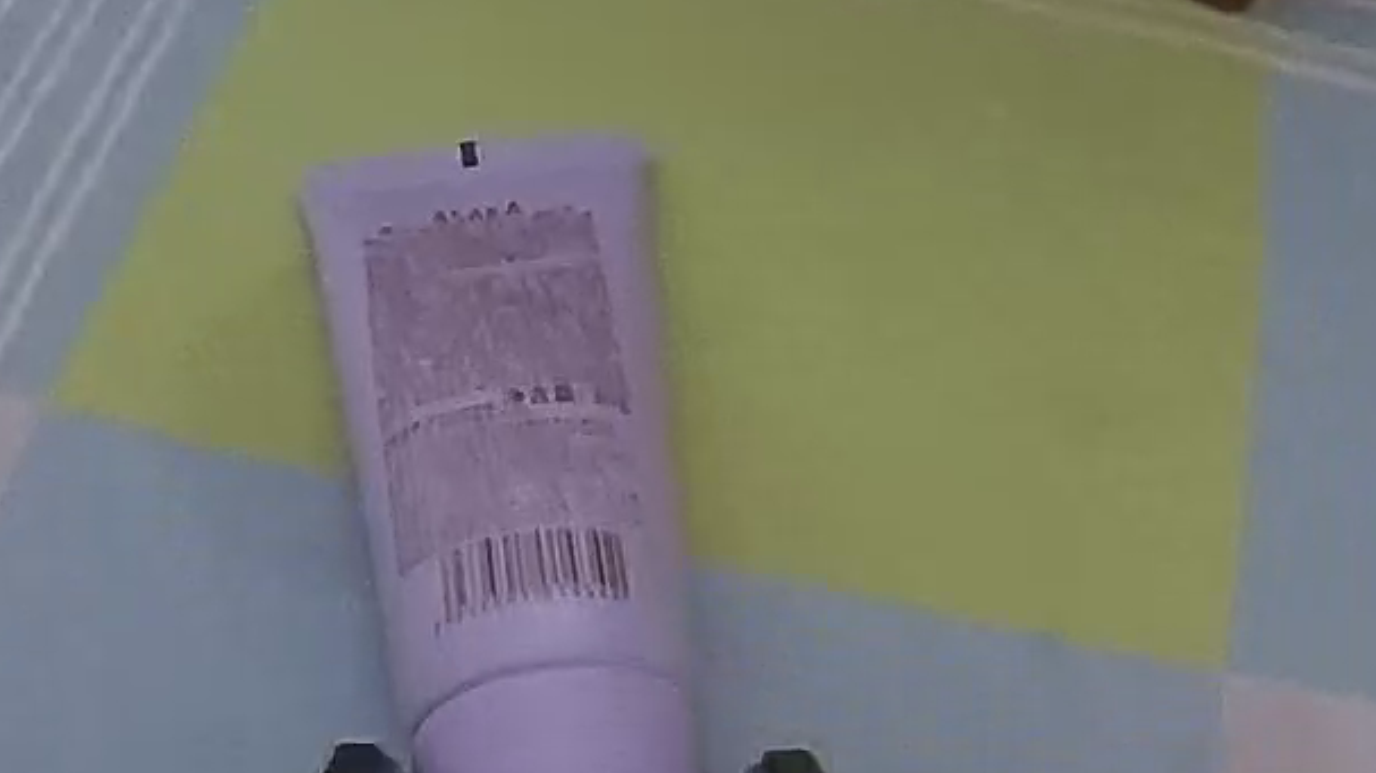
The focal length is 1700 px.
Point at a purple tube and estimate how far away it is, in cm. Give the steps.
Location: (524, 472)
Endpoints: (375, 582), (683, 548)
Size in pixels = √((683 − 375)² + (582 − 548)²) = 310 px
Actual size ≈ 2.8 cm
Distance = focal length × actual size / size in pixels = 1700 × 2.8 / 310 = 15.4 cm
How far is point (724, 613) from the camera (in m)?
0.20
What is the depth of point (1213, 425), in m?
0.21
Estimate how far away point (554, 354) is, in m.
0.16
